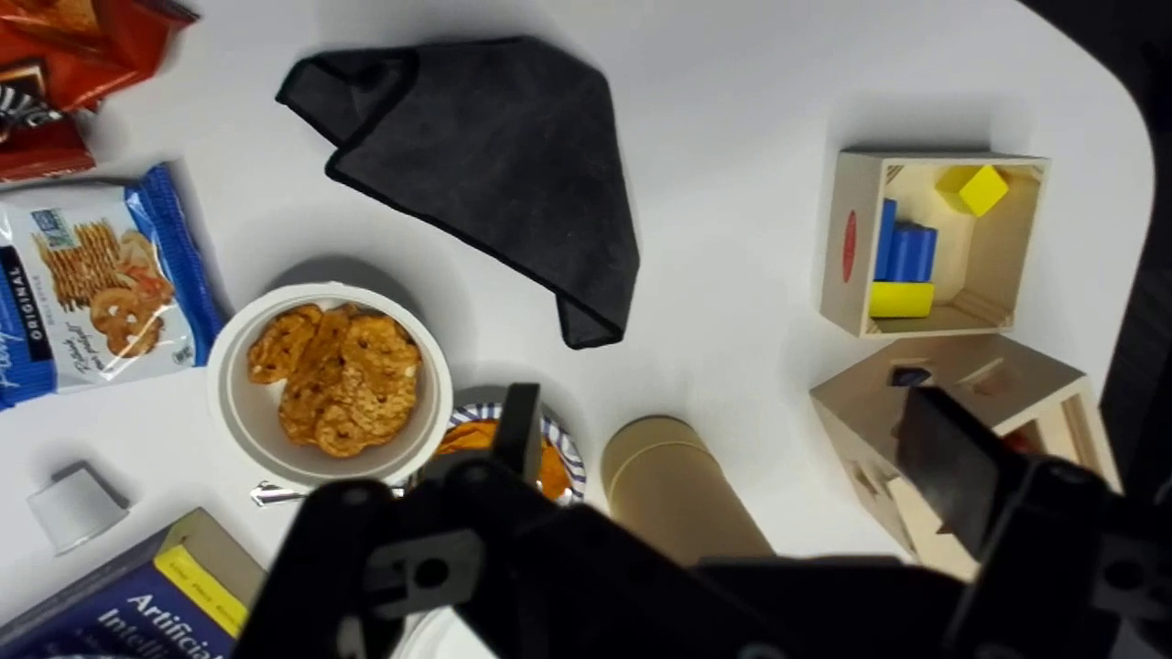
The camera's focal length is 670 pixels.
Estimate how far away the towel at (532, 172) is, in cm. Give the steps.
Real size ≈ 22.6 cm
Opposite edges: (359, 49), (637, 247)
Size in the image = √((637 - 359)² + (247 - 49)²) = 341 px
Depth = focal length × real size / size in the image = 670 × 22.6 / 341 = 44.4 cm
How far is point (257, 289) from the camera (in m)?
0.473
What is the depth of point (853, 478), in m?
0.578
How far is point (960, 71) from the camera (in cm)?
50.8
